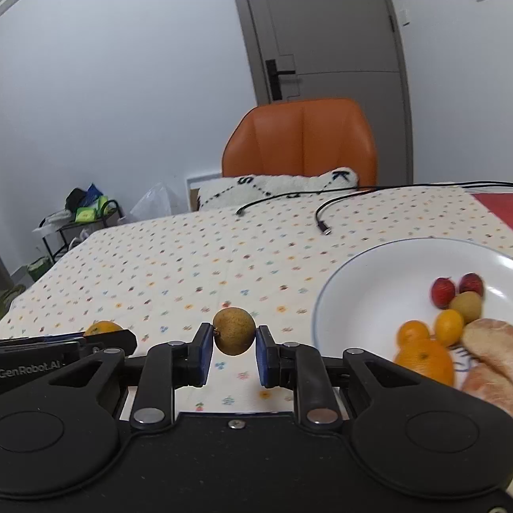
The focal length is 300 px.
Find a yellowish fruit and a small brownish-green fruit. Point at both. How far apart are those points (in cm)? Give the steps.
Yellowish fruit: pixel (449, 322), depth ≈ 16.0 cm
Small brownish-green fruit: pixel (233, 324), depth ≈ 13.0 cm
Offset in the image plane ≈ 14.6 cm
Depth offset = 16.0 - 13.0 = 3.0 cm
Distance = sqrt(offset in the image plane^2 + depth offset^2) = sqrt(14.6^2 + 3.0^2) = 14.9 cm
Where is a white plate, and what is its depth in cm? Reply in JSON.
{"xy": [380, 288], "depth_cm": 21.9}
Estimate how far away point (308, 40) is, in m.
1.221
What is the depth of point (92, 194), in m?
1.726
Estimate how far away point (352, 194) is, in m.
0.446
